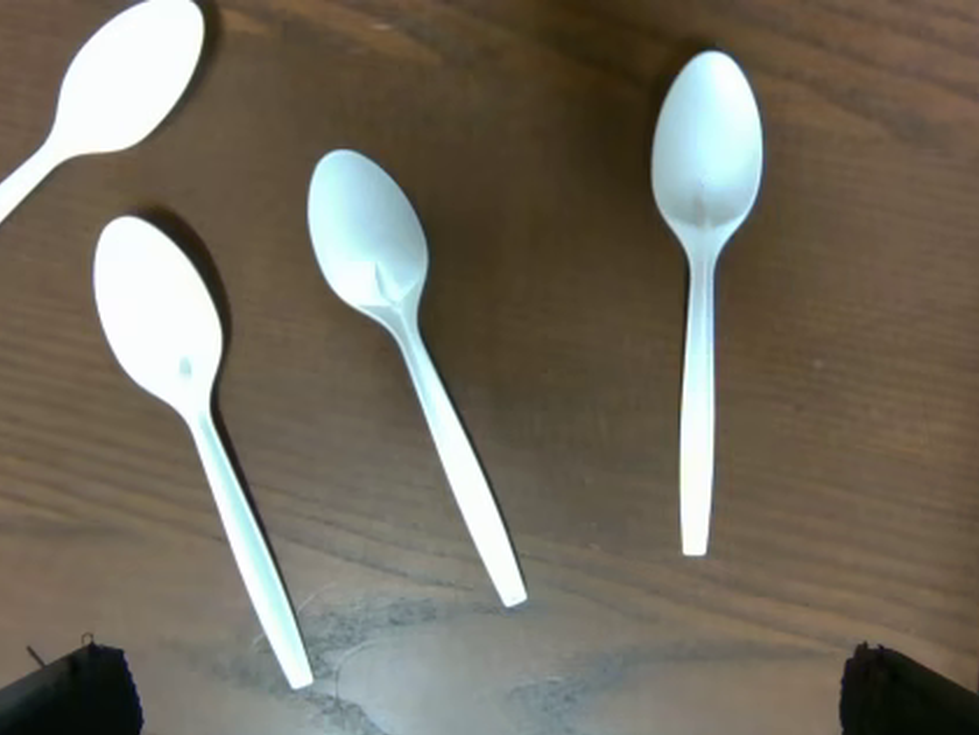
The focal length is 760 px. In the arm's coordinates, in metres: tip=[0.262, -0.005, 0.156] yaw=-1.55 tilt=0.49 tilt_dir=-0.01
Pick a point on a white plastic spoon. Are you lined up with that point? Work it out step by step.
White plastic spoon: pixel (709, 131)
Where the gripper would land: (468, 537)
Error right in the picture: about 0.080 m
Error up in the picture: about 0.137 m
Picture right, in the arm's axes = (cos(yaw), sin(yaw)) = (cos(-1.55), sin(-1.55)) = (0.021, -1.000)
Picture up, in the arm's axes = (-sin(yaw), cos(yaw)) = (1.000, 0.021)
Move = error right * picture right + error up * picture up = 0.080 * (0.021, -1.000) + 0.137 * (1.000, 0.021) = (0.139, -0.077) m
New position = tip + move = (0.262, -0.005) + (0.139, -0.077) = (0.401, -0.082) m
Length of the move = sqrt(0.139^2 + (-0.077)^2) = 0.159 m
Lined up (within 0.02 m)? 0.159 >= 0.02, so no
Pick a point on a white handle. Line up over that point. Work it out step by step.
White handle: pixel (243, 528)
Where the gripper would land: (468, 537)
Error right in the picture: about -0.078 m
Error up in the picture: about 0.003 m
Picture right, in the arm's axes = (cos(yaw), sin(yaw)) = (cos(-1.55), sin(-1.55)) = (0.021, -1.000)
Picture up, in the arm's axes = (-sin(yaw), cos(yaw)) = (1.000, 0.021)
Move = error right * picture right + error up * picture up = -0.078 * (0.021, -1.000) + 0.003 * (1.000, 0.021) = (0.001, 0.078) m
New position = tip + move = (0.262, -0.005) + (0.001, 0.078) = (0.263, 0.073) m
Length of the move = sqrt(0.001^2 + 0.078^2) = 0.078 m
Lined up to begin with (within 0.02 m)? 0.078 >= 0.02, so no
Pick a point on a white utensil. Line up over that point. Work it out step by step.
White utensil: pixel (134, 66)
Where the gripper would land: (468, 537)
Error right in the picture: about -0.115 m
Error up in the picture: about 0.159 m
Picture right, in the arm's axes = (cos(yaw), sin(yaw)) = (cos(-1.55), sin(-1.55)) = (0.021, -1.000)
Picture up, in the arm's axes = (-sin(yaw), cos(yaw)) = (1.000, 0.021)
Move = error right * picture right + error up * picture up = -0.115 * (0.021, -1.000) + 0.159 * (1.000, 0.021) = (0.157, 0.118) m
New position = tip + move = (0.262, -0.005) + (0.157, 0.118) = (0.419, 0.113) m
Length of the move = sqrt(0.157^2 + 0.118^2) = 0.196 m
Lined up to begin with (within 0.02 m)? 0.196 >= 0.02, so no
